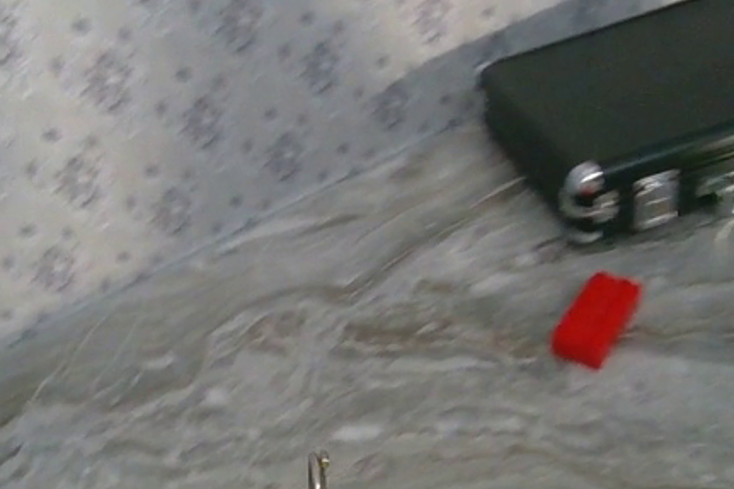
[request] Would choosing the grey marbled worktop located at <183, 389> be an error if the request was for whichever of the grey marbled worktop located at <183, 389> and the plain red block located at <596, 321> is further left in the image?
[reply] no
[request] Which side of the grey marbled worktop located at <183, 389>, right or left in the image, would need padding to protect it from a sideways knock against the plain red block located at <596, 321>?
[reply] right
